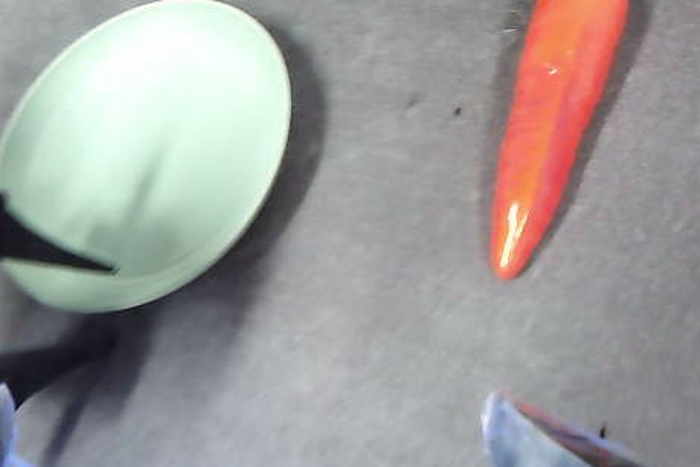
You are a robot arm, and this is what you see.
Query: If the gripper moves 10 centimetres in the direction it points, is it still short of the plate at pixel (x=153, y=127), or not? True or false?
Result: True
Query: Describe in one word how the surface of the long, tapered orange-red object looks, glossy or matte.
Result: glossy
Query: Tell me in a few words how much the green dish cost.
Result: can't tell from the photo
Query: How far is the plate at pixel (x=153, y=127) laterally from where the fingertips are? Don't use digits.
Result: Left by six centimetres
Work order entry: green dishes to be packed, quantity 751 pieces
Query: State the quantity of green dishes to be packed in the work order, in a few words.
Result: 751 pieces
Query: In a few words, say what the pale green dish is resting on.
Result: a grey surface
